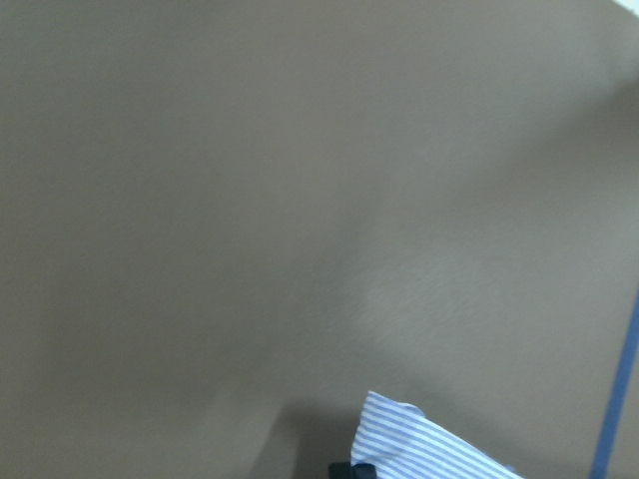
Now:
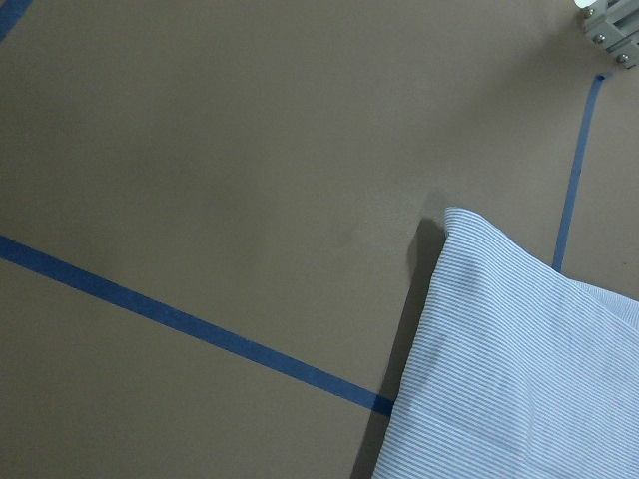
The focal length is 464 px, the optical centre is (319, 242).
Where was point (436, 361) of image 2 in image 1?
out of view
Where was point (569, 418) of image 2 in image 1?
out of view
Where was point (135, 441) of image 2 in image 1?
out of view
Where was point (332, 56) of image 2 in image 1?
[314, 54]
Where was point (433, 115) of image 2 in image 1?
[462, 156]
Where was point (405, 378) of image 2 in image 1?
out of view
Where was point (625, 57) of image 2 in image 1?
out of view
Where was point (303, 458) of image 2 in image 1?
out of view
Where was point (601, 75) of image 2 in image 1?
out of view
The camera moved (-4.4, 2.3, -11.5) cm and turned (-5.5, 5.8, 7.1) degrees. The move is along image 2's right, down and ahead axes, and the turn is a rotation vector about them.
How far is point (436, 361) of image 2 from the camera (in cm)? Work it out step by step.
Match in image 1: out of view, so can't triangulate
Estimated depth: about 28.7 cm
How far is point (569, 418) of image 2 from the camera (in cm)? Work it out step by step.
Match in image 1: out of view, so can't triangulate
Estimated depth: about 33.1 cm
